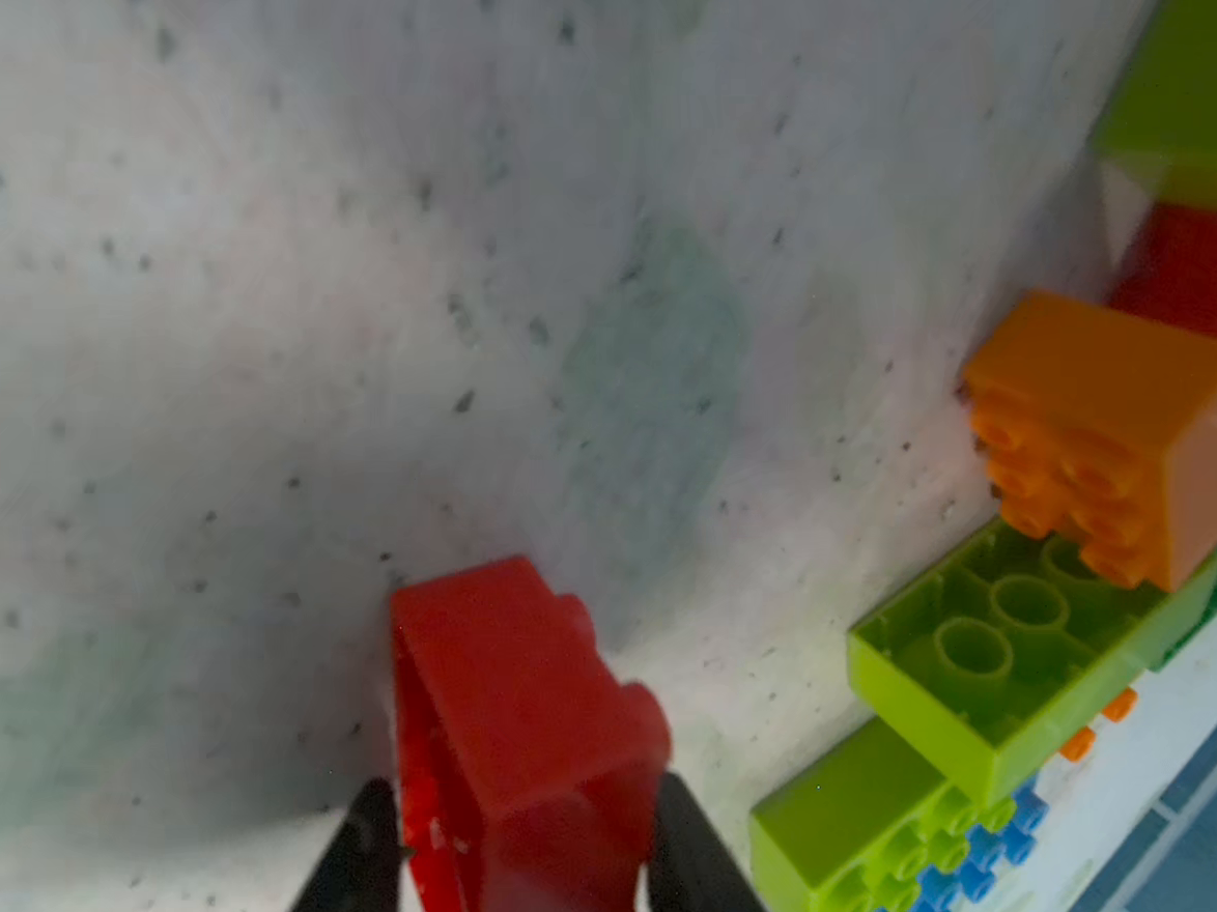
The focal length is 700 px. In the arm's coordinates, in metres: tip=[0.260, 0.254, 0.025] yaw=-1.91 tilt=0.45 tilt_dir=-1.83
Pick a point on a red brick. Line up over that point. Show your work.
Red brick: at (526, 710)
Going straight down, the gripper lands at: (510, 804)
Gap right in the image ≈ -0.003 m
Gap up in the image ≈ 0.027 m
Image right, in the arm's axes = (cos(yaw), sin(yaw)) = (cos(-1.91), sin(-1.91)) = (-0.333, -0.943)
Image up, in the arm's axes = (-sin(yaw), cos(yaw)) = (0.943, -0.333)
Move = gap right * image right + gap up * image up = -0.003 * (-0.333, -0.943) + 0.027 * (0.943, -0.333) = (0.026, -0.006) m
New position = tip + move = (0.260, 0.254) + (0.026, -0.006) = (0.286, 0.248) m
Length of the move = sqrt(0.026^2 + (-0.006)^2) = 0.027 m
Lined up before moving (within 0.02 m)? 0.027 >= 0.02, so no
